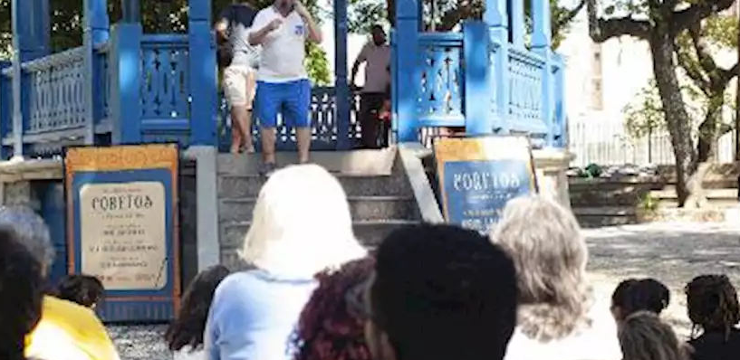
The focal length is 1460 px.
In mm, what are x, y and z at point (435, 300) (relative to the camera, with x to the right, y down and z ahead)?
(98, 182, 2199)

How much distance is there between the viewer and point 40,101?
13102 millimetres

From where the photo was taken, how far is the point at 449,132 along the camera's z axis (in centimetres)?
1298

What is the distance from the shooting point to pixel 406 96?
11.8 m

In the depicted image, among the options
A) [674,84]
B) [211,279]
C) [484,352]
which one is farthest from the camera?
[674,84]

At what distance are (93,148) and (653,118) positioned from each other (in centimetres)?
3096

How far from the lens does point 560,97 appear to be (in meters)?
14.5

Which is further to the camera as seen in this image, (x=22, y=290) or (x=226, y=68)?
(x=226, y=68)

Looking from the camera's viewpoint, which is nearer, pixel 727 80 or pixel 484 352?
pixel 484 352

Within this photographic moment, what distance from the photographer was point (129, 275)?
1141cm

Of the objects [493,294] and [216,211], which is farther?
[216,211]

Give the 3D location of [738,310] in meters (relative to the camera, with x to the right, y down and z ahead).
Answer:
(1.56, 0.55, 6.21)

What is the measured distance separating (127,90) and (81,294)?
5289mm

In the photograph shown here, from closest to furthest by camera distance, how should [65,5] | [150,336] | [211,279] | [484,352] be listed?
1. [484,352]
2. [211,279]
3. [150,336]
4. [65,5]

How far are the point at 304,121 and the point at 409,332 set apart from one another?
953 centimetres

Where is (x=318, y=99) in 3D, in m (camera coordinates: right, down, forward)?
(-0.52, -0.82, 14.77)

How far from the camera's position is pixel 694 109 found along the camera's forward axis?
1587 inches

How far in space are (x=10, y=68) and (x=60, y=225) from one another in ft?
6.76

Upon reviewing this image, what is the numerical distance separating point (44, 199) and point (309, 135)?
252 cm

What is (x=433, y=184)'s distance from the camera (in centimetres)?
1185

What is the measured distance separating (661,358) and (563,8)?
29.8 metres

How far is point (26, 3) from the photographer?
13936 millimetres

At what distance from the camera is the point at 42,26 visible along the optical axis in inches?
553
